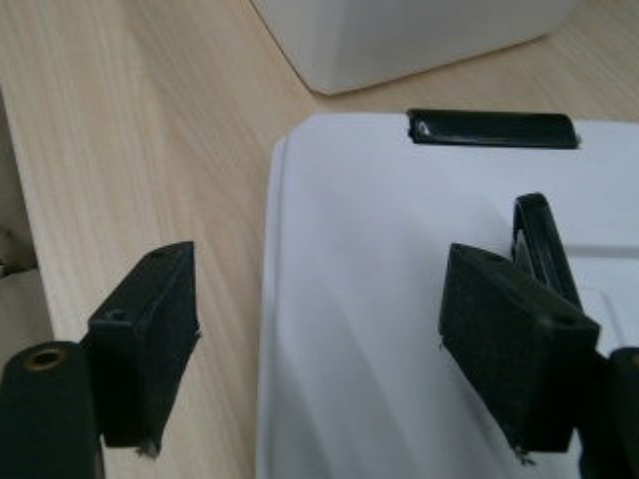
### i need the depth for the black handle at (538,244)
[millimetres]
116mm.

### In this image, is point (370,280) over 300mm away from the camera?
No.

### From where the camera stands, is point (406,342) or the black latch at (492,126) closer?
Point (406,342).

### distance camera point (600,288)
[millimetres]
163mm.

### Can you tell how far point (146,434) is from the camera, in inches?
2.8in.

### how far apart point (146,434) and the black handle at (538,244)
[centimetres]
10.1cm.

